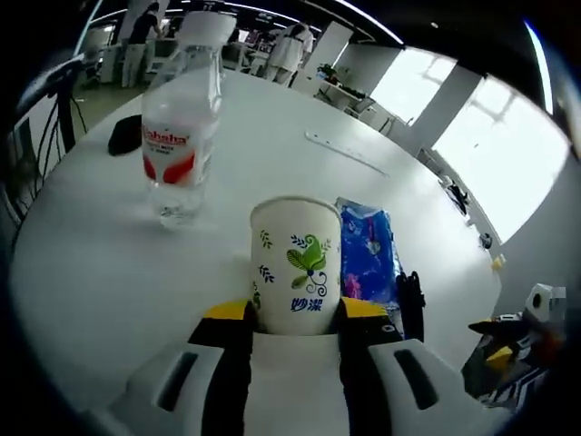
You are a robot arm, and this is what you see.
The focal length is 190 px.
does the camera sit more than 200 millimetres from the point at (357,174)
yes
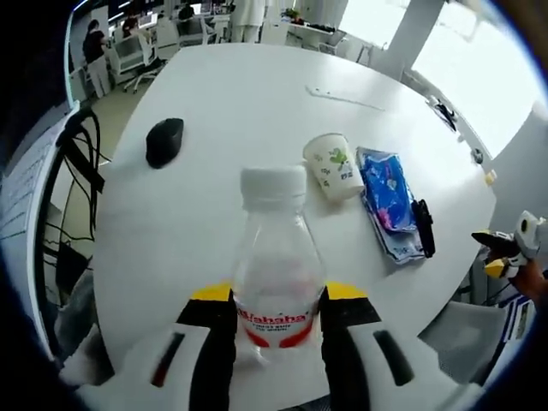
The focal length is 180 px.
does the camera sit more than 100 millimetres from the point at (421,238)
yes
